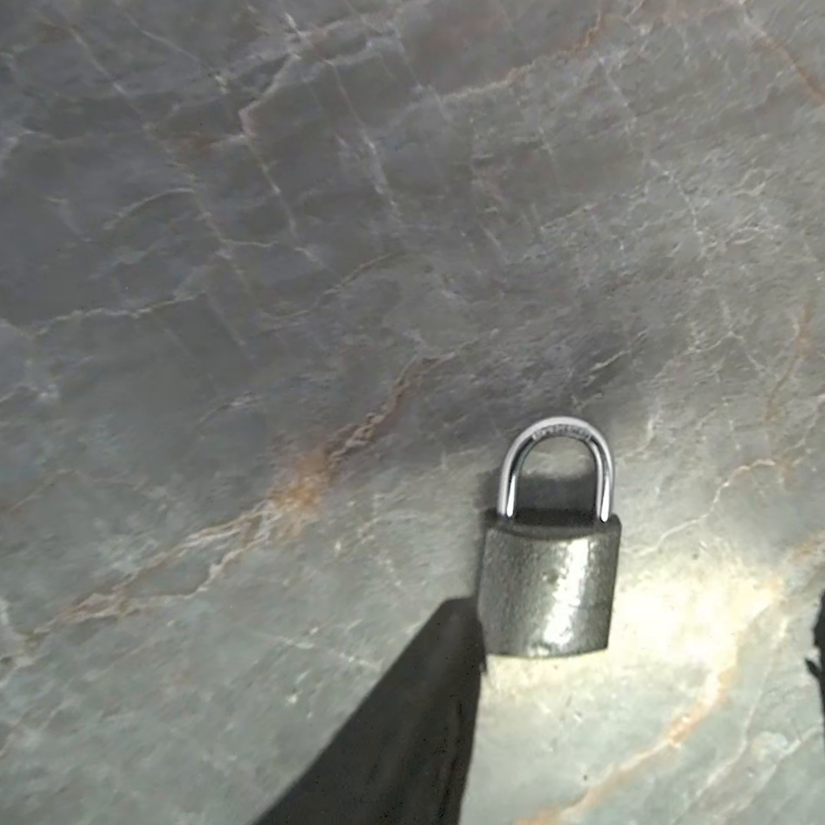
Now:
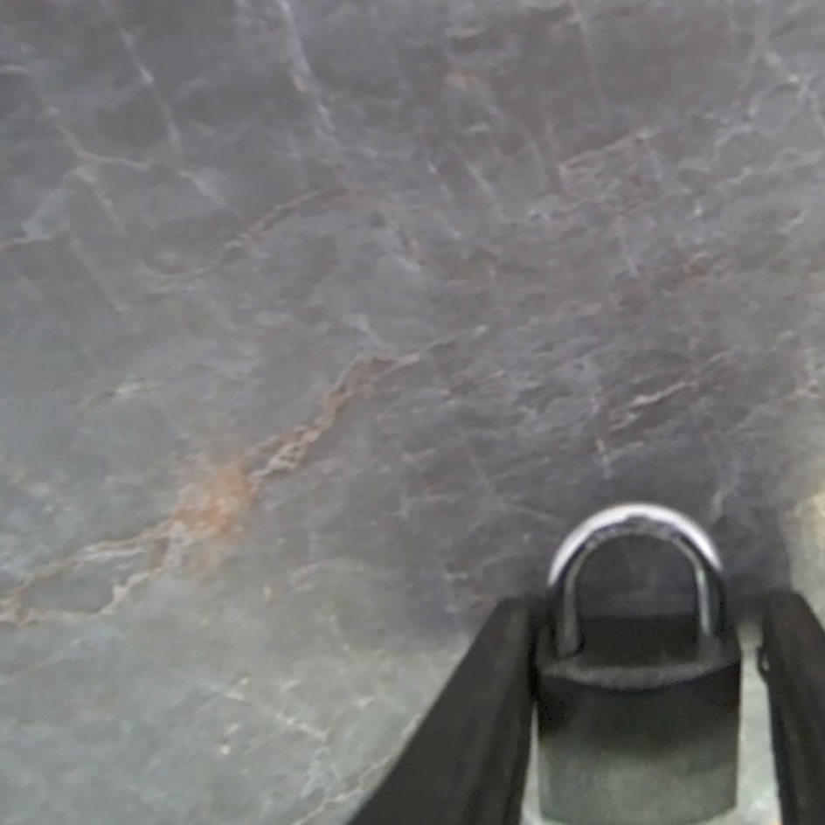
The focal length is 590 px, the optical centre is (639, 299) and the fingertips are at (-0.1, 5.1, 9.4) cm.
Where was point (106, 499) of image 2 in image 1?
[212, 492]
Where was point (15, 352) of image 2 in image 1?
[152, 385]
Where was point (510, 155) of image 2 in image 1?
[511, 223]
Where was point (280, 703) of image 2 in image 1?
[343, 645]
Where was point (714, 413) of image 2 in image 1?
[642, 369]
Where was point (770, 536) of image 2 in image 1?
[684, 445]
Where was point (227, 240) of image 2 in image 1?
[325, 289]
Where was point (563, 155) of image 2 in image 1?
[542, 221]
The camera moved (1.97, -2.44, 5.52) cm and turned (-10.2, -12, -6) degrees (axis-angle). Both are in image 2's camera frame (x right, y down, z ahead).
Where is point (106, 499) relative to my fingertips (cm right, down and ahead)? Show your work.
Same point in image 1: (212, 492)
Lens distortion: small
Corrected for the turn = (212, 492) rotated by (10.2, 12, 6) degrees = (378, 333)
Disparity in x = 378 - 106 = 272 px
Pixels from centre = 378 - 639 = -261 px
Depth = (focal length * move right - pixels from centre * move ahead) / disparity = (590 * 1.97 - (-261) * 5.52) / 272 = (1162.3 - (-1440.72)) / 272 = 2603.02 / 272 = 9.6 cm
Right of the camera: about -8.7 cm
Down from the camera: about 3.0 cm
From the fingertips = (right, down, depth) - fingertips = (-8.7, 3.0, 9.6) - (-0.1, 5.1, 9.4) = (-8.6, -2.1, 0.2) cm
If I closed now, would that point be between the fingertips? no
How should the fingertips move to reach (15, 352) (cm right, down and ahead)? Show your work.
Same point in image 1: (152, 385)
Lens distortion: small
Corrected for the turn = (152, 385) rotated by (10.2, 12, 6) degrees = (332, 236)
Disparity in x = 332 - 15 = 317 px
Pixels from centre = 332 - 639 = -307 px
Depth = (focal length * move right - pixels from centre * move ahead) / disparity = (590 * 1.97 - (-307) * 5.52) / 317 = (1162.3 - (-1694.64)) / 317 = 2856.94 / 317 = 9.0 cm
Right of the camera = (x - centre x) * depth / focal length = (15 - 639) * 9.0 / 590 = -9.5 cm
Down from the camera = (y - centre y) * depth / focal length = (352 - 299) * 9.0 / 590 = 0.8 cm
From the fingertips = (right, down, depth) - fingertips = (-9.5, 0.8, 9.0) - (-0.1, 5.1, 9.4) = (-9.4, -4.3, -0.4) cm
If I closed now, would that point be between the fingertips? no
